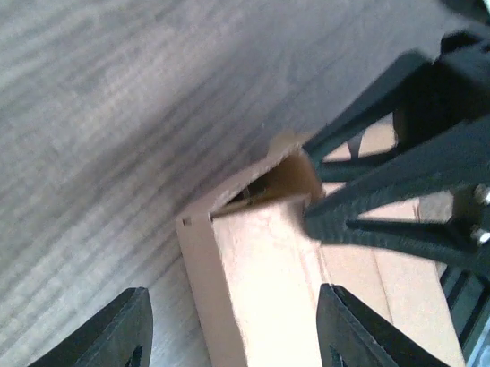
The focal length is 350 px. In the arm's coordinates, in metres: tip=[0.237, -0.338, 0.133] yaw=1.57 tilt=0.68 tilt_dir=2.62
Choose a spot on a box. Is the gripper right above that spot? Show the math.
Box: at (258, 272)
Spot straight below the gripper: (155, 265)
Offset right in the picture ≈ 0.025 m
Offset up in the picture ≈ 0.004 m
Picture right, in the arm's axes = (cos(yaw), sin(yaw)) = (cos(1.57), sin(1.57)) = (0.001, 1.000)
Picture up, in the arm's axes = (-sin(yaw), cos(yaw)) = (-1.000, 0.001)
Move = offset right * picture right + offset up * picture up = 0.025 * (0.001, 1.000) + 0.004 * (-1.000, 0.001) = (-0.004, 0.025) m
Goal = tip + move = (0.237, -0.338) + (-0.004, 0.025) = (0.233, -0.313) m
Distance to move = sqrt((-0.004)^2 + 0.025^2) = 0.025 m
Lined up (within 0.02 m)? 0.025 >= 0.02, so no
